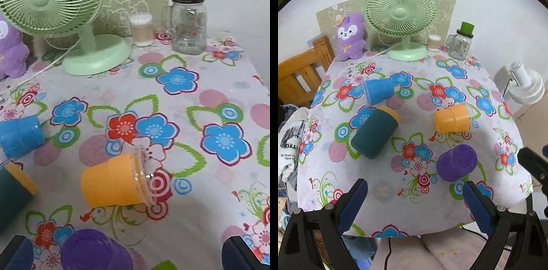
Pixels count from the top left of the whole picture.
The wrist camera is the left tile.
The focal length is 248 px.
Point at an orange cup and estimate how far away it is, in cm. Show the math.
Location: (115, 185)
Edge pixels: (80, 189), (147, 175)
Apparent span = sqrt((147 - 80)^2 + (189 - 175)^2) = 68 px
True span: about 8.4 cm
Distance = focal length * true span / apparent span = 248 * 8.4 / 68 = 30.6 cm
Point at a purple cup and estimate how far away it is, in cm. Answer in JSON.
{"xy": [96, 263], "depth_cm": 21.3}
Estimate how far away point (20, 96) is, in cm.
52.9
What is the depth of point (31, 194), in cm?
33.6
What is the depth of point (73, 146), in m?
0.406
